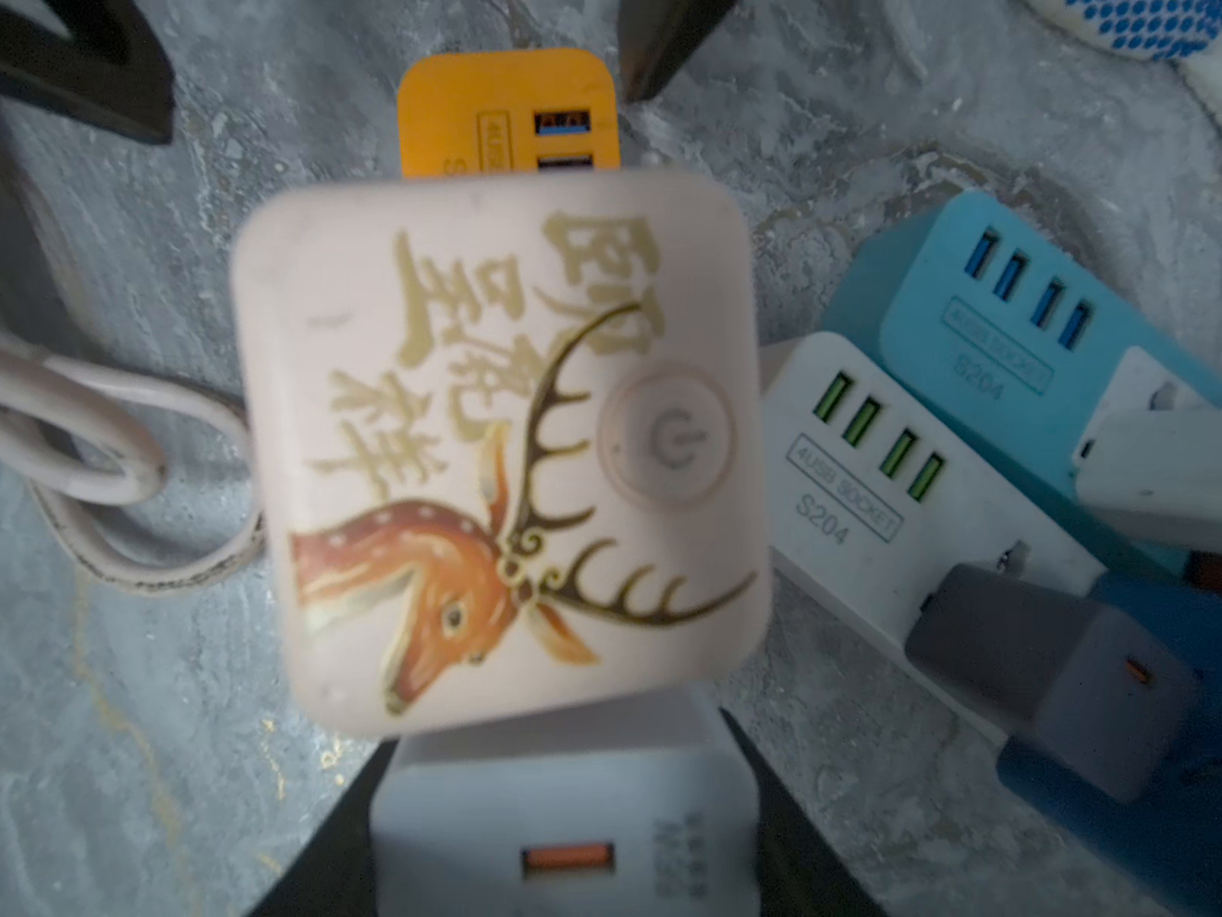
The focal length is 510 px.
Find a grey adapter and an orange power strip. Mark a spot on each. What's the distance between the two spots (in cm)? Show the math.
Grey adapter: pixel (1049, 683), depth ~ 9.8 cm
Orange power strip: pixel (506, 112), depth ~ 11.6 cm
Offset across the image ~ 15.5 cm
Depth offset = 11.6 - 9.8 = 1.8 cm
Distance = sqrt(offset across the image**2 + depth offset**2) = sqrt(15.5**2 + 1.8**2) = 15.6 cm
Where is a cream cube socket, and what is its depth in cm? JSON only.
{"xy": [502, 453], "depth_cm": 5.5}
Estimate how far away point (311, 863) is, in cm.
6.3
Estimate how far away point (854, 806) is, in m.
0.163
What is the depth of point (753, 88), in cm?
15.2
